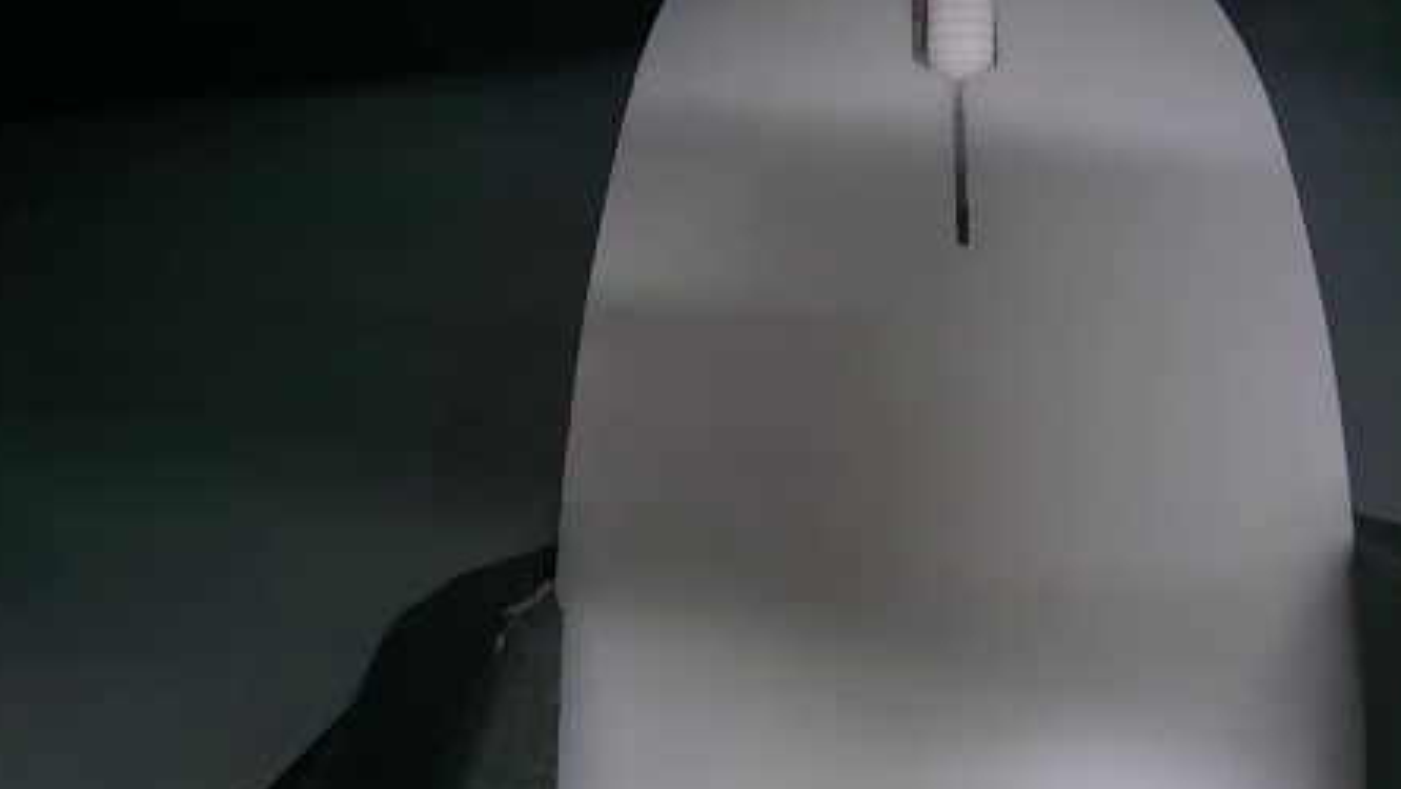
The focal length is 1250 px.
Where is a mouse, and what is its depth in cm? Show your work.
Location: (957, 736)
Edge pixels: (563, 520), (1352, 520)
Span in the image = 1352 − 563 = 789 px
True span ≈ 5.4 cm
Distance = focal length × true span ÷ span in the image = 1250 × 5.4 ÷ 789 = 8.6 cm
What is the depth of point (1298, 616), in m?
0.084
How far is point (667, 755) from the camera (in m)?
0.080
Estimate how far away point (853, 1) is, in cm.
11.3
